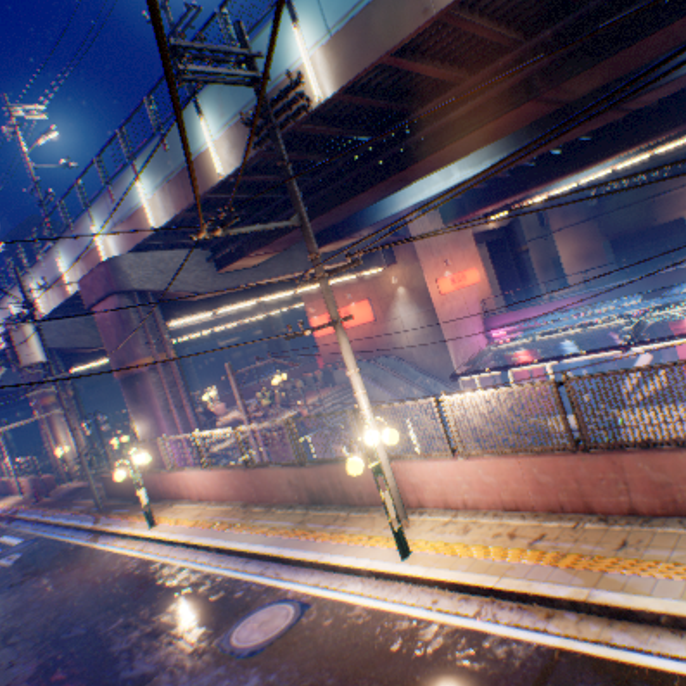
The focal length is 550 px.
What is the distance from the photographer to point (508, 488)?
947 centimetres

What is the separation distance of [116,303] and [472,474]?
18080 mm

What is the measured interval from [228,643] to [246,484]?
693cm

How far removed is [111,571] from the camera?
1568 cm

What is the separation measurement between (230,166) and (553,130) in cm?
1426

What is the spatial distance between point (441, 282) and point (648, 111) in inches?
587

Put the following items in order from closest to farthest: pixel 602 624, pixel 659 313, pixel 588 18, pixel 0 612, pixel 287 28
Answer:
pixel 602 624 < pixel 588 18 < pixel 287 28 < pixel 0 612 < pixel 659 313

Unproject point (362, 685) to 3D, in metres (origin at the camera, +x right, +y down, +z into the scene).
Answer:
(0.29, 4.21, 7.13)

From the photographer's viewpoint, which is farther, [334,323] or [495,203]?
[495,203]

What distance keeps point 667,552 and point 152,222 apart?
19.2m

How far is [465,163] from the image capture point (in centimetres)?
2080

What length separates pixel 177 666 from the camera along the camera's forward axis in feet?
30.9

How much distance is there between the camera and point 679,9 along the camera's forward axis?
33.2 ft

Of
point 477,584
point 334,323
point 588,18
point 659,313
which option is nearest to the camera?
point 477,584

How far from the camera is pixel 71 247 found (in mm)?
27318

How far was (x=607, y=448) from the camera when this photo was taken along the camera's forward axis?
7.87 meters

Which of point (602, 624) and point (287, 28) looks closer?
point (602, 624)

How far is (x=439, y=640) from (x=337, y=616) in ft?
6.96

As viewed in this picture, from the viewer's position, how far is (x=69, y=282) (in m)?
27.1

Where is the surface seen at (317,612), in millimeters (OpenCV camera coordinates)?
(-343, 4321, 9326)

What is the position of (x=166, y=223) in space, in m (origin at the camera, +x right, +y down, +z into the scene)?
(-6.13, -4.34, 20.52)

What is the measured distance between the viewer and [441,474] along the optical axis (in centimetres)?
1057
